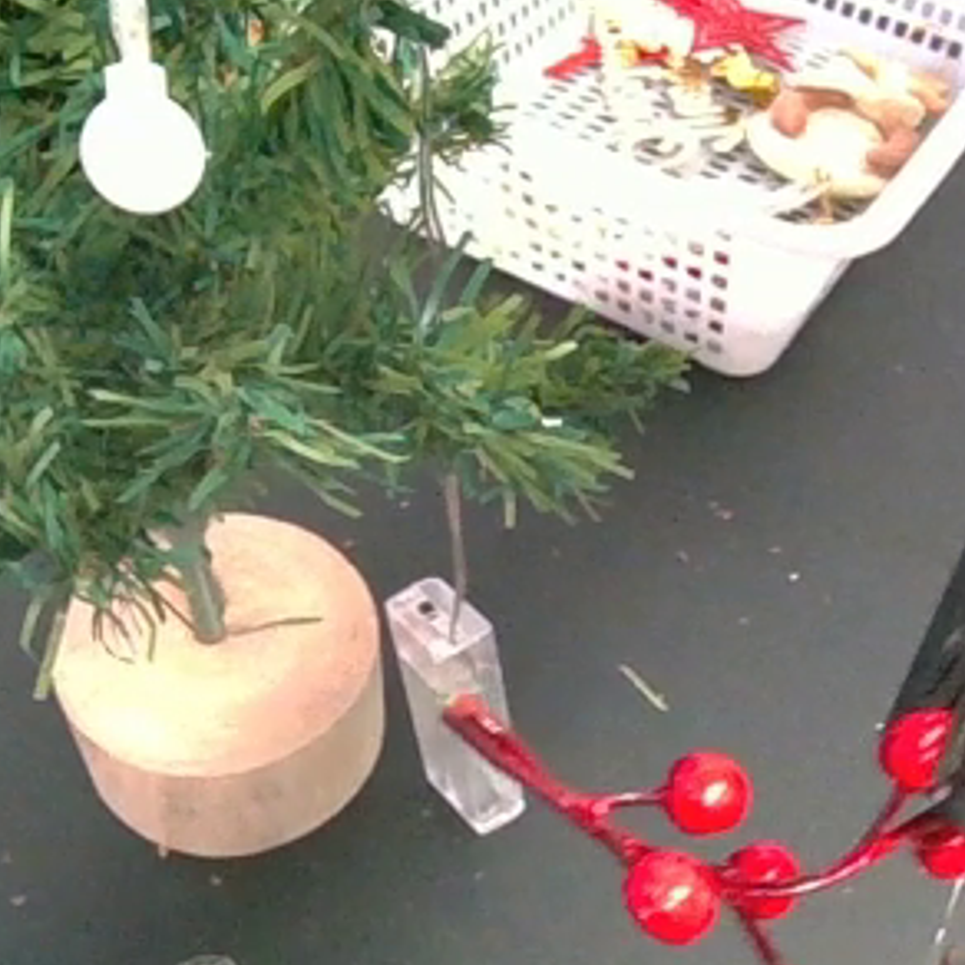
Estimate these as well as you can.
the red berry sprig near (679, 897) depth estimate = 11 centimeters
